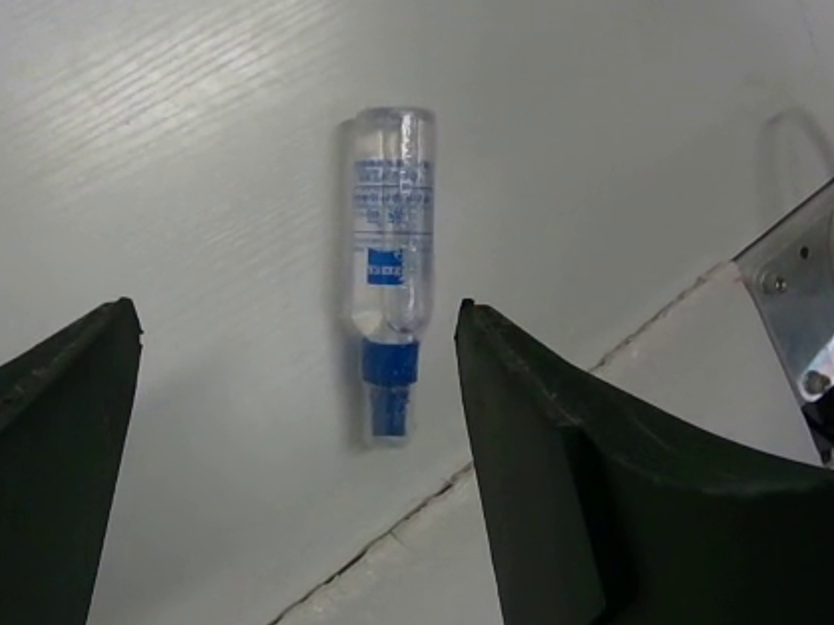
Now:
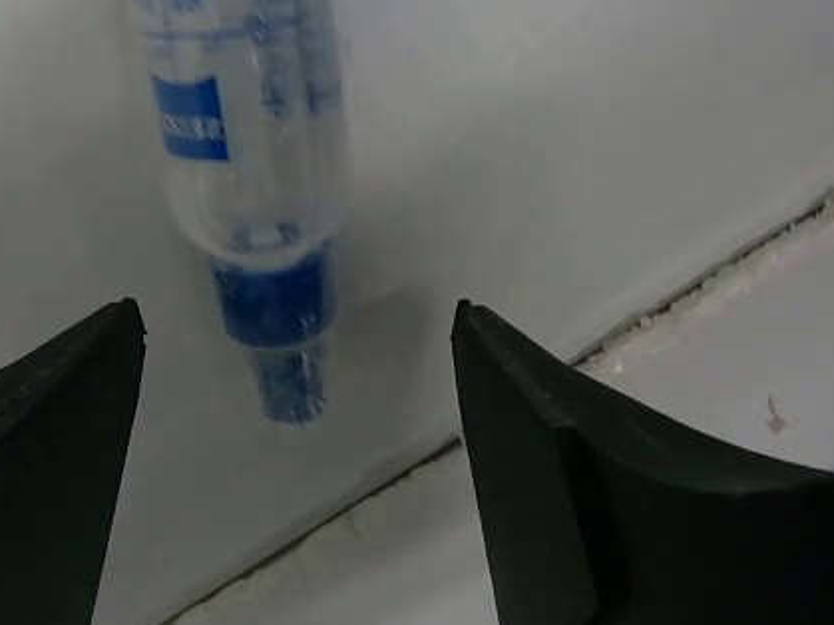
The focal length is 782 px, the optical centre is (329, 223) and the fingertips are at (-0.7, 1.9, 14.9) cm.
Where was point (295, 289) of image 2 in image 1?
[403, 356]
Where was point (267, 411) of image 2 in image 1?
[375, 429]
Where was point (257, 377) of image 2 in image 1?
[372, 405]
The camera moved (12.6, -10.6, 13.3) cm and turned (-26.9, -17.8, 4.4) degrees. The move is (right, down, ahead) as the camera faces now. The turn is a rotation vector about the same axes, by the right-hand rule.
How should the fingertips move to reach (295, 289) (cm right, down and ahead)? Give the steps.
In image 1: (403, 356)
Lens distortion: small
With the camera's turn undone = (403, 356) rotated by (26.9, 17.8, -4.4) degrees = (673, -45)
Disparity in x = 673 - 295 = 378 px
Pixels from centre = 673 - 329 = 344 px
Depth = (focal length * move right - pixels from centre * move ahead) / disparity = (782 * 12.6 - 344 * 13.3) / 378 = (9853.2 - 4575.2) / 378 = 5278 / 378 = 14.0 cm
Right of the camera = (x - centre x) * depth / focal length = (295 - 329) * 14.0 / 782 = -0.6 cm
Down from the camera = (y - centre y) * depth / focal length = (289 - 223) * 14.0 / 782 = 1.2 cm
From the fingertips = (right, down, depth) - fingertips = (-0.6, 1.2, 14.0) - (-0.7, 1.9, 14.9) = (0.1, -0.7, -0.9) cm
Would closing now pinch that exact spot? maybe
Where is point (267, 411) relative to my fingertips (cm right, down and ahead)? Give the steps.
In image 1: (375, 429)
Lens distortion: small
With the camera's turn undone = (375, 429) rotated by (26.9, 17.8, -4.4) degrees = (637, 39)
Disparity in y = 39 - 411 = -372 px
Pixels from centre = 39 - 223 = -184 px
Depth = (focal length * move down - pixels from centre * move ahead) / disparity = (782 * (-10.6) - (-184) * 13.3) / (-372) = (-8289.2 - (-2447.2)) / (-372) = -5842 / (-372) = 15.7 cm
Right of the camera = (x - centre x) * depth / focal length = (267 - 329) * 15.7 / 782 = -1.2 cm
Down from the camera = (y - centre y) * depth / focal length = (411 - 223) * 15.7 / 782 = 3.8 cm
From the fingertips = (right, down, depth) - fingertips = (-1.2, 3.8, 15.7) - (-0.7, 1.9, 14.9) = (-0.5, 1.9, 0.8) cm
Would closing now pinch that exact spot? no
